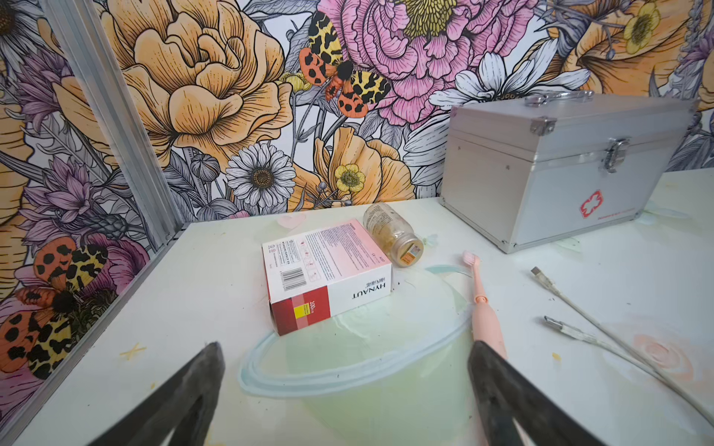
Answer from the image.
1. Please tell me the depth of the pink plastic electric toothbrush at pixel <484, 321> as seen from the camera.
23.6 cm
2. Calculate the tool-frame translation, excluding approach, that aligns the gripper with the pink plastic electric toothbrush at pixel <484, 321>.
12.7 cm right, 10.1 cm down
